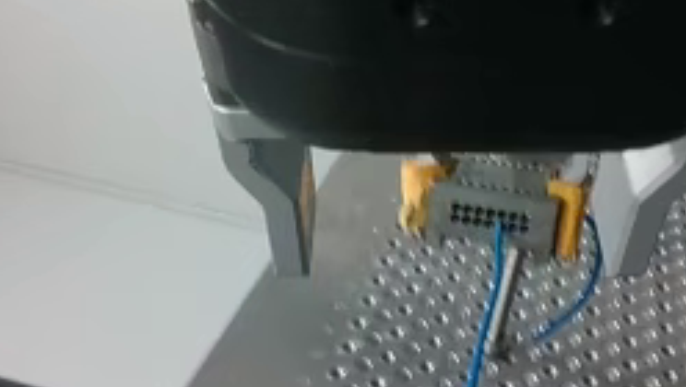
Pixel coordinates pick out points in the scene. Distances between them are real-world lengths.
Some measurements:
* **distance the point at (172, 150) to the point at (488, 371):** 1.3 meters
* **the point at (29, 192) camera depth:** 1.8 meters
* **the point at (172, 150) distance to camera:** 1.7 meters
* **the point at (358, 302) vs the point at (485, 183) closest:** the point at (485, 183)
* **the point at (172, 73) distance to camera:** 1.6 meters
* **camera range to the point at (488, 371):** 0.4 meters
